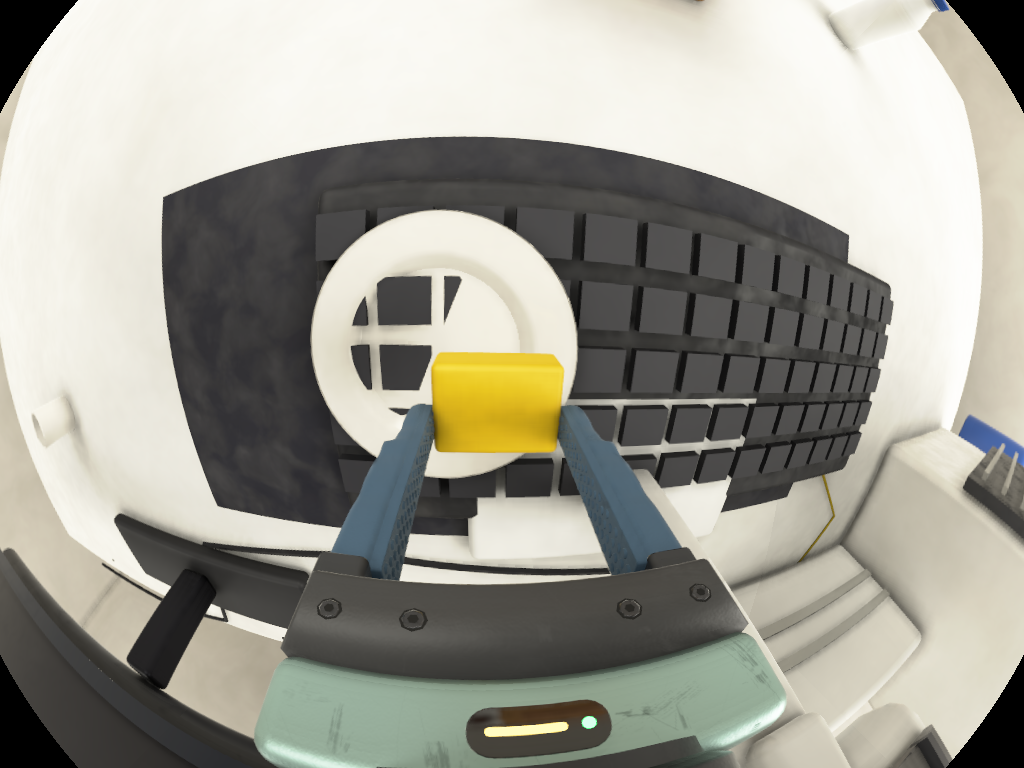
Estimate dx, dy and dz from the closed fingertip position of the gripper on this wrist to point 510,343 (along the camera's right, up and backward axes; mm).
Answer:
(6, 46, -80)

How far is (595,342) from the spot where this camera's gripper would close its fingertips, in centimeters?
13.2

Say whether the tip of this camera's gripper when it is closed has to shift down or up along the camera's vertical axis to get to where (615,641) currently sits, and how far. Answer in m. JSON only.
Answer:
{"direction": "down", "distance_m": 0.024}

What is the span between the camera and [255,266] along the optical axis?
0.790 ft

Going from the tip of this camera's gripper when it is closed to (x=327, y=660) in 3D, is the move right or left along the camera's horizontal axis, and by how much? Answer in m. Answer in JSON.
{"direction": "left", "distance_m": 0.021}

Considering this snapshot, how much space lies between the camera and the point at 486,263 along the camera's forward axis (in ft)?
0.729

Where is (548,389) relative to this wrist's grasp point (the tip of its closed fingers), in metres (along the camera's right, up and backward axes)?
(0.024, 0.015, 0.011)

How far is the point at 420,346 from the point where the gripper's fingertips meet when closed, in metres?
0.108

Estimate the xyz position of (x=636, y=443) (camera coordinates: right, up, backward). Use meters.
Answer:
(0.109, -0.052, -0.289)

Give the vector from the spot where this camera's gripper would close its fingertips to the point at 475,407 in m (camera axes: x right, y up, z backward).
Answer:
(-0.009, 0.007, 0.010)

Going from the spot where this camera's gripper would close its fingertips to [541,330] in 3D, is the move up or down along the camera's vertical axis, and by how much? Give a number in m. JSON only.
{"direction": "up", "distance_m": 0.054}

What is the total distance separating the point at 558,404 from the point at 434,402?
0.057 meters

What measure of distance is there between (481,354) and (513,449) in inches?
1.90

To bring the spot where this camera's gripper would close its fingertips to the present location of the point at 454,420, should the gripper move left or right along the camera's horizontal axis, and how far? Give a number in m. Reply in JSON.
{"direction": "left", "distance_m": 0.019}

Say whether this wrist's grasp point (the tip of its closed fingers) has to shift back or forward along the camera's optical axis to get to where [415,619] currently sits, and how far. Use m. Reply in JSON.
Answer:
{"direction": "back", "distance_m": 0.120}

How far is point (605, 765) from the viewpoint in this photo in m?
0.020

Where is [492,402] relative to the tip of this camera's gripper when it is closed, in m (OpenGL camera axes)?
(-0.001, 0.009, 0.011)

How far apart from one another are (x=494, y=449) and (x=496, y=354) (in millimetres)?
46

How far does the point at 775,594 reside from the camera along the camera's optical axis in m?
0.407

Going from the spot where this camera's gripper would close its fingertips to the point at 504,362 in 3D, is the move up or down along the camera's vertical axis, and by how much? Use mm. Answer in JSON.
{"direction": "up", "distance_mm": 27}
